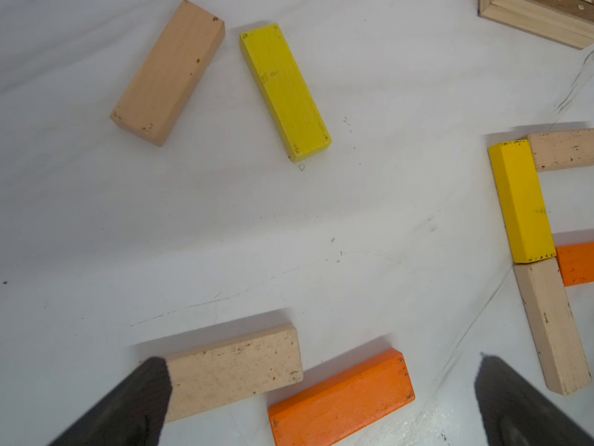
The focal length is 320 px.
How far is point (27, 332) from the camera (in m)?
0.173
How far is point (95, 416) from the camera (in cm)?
7.1
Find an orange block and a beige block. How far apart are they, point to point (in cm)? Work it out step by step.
Orange block: pixel (343, 404), depth ≈ 19.4 cm
Beige block: pixel (218, 374), depth ≈ 18.0 cm
Difference in the image plane ≈ 7.4 cm
Depth difference = 19.4 - 18.0 = 1.4 cm
Distance = sqrt(difference in the image plane^2 + depth difference^2) = sqrt(7.4^2 + 1.4^2) = 7.5 cm
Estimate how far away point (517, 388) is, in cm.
7.9
